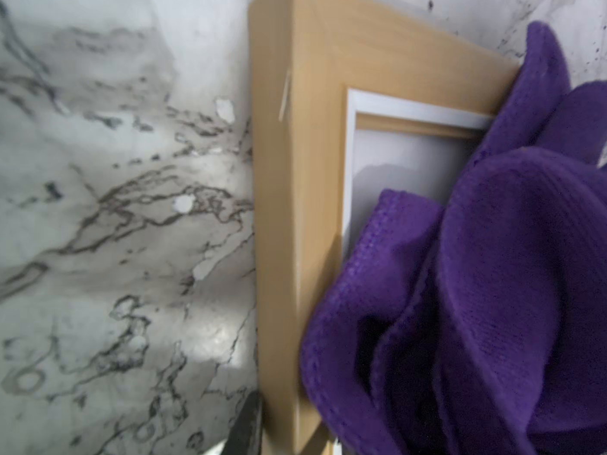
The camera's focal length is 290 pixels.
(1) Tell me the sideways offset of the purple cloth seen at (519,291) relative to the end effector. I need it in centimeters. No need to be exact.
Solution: 7 centimetres right
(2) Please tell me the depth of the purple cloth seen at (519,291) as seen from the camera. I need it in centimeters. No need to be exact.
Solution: ~8 centimetres
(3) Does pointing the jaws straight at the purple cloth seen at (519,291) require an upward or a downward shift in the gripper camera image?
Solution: up
